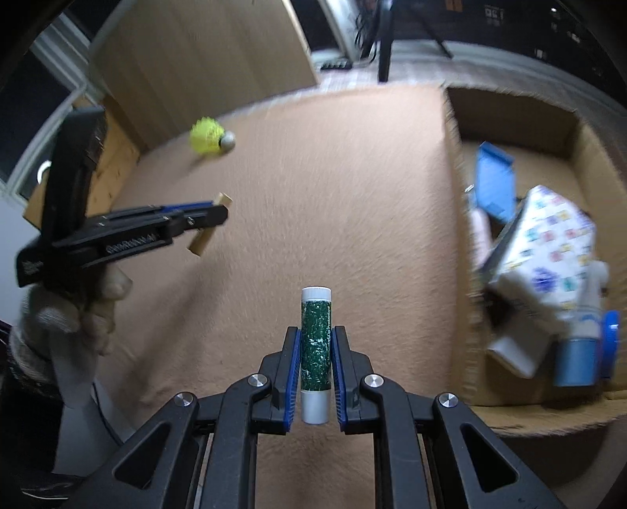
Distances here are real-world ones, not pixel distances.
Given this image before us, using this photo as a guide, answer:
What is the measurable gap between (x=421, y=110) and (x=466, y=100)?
3.42 inches

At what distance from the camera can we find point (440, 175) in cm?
18.8

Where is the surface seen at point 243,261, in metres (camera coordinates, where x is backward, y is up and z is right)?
(-0.225, -0.006, -0.066)

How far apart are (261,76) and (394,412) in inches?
19.22

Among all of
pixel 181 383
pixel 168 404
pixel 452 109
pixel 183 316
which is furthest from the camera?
pixel 183 316

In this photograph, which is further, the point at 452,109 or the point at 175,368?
the point at 175,368

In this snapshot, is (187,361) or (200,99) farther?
(200,99)

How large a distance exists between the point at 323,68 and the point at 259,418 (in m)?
0.530

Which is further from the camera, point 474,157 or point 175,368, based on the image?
point 175,368

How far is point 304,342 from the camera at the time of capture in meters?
0.105

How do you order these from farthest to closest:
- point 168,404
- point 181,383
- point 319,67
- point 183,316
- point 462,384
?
point 319,67 → point 183,316 → point 181,383 → point 462,384 → point 168,404

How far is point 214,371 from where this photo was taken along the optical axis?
18.5cm

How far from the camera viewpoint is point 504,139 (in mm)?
166

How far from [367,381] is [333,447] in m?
0.103

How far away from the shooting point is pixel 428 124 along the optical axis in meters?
0.220

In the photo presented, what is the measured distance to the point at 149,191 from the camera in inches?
16.35

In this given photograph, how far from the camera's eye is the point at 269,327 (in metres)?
0.185

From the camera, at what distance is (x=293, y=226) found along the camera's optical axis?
220 millimetres

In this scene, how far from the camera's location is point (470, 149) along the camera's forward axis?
180mm

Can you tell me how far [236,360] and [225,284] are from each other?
0.244 ft

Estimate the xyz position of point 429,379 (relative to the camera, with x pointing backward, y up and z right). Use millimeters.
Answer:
(-128, -79, 75)

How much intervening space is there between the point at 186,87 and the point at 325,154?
0.411 metres

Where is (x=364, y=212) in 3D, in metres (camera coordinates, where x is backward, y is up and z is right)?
(-0.200, 0.036, 0.043)
